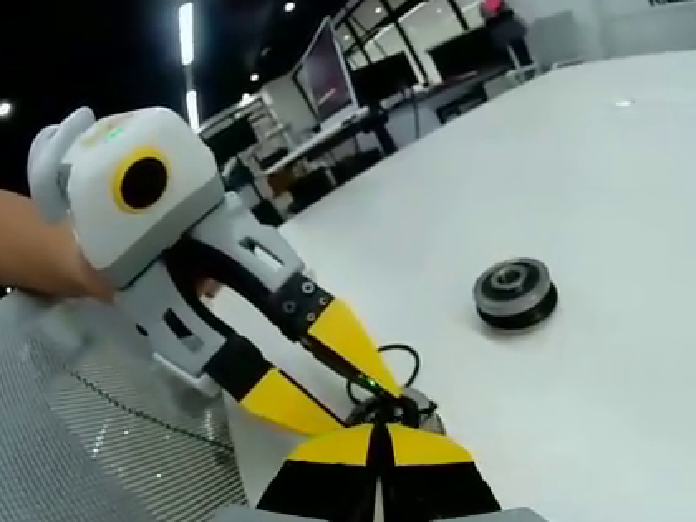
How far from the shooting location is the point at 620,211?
0.596 feet

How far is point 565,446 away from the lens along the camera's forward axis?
9.6 centimetres

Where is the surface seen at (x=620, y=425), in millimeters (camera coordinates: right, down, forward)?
(96, 61, 88)

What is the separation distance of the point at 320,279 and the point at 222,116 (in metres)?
4.613

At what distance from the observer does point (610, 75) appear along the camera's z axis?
498 mm

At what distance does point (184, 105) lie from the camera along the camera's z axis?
3735 millimetres

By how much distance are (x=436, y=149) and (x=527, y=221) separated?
0.366 m

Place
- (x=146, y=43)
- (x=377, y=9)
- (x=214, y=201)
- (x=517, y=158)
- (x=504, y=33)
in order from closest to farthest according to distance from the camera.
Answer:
1. (x=214, y=201)
2. (x=517, y=158)
3. (x=504, y=33)
4. (x=146, y=43)
5. (x=377, y=9)

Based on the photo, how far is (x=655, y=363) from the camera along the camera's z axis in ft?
0.314

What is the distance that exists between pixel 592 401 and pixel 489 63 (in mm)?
2710

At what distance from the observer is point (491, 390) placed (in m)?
0.138

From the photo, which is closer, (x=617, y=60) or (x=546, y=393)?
(x=546, y=393)

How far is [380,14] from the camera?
3.255 m

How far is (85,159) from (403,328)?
0.192 m

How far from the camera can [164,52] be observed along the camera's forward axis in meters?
2.593

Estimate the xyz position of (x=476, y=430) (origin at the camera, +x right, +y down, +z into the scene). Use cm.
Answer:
(5.1, 7.0, 12.5)

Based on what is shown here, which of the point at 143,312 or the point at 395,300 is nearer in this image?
the point at 143,312
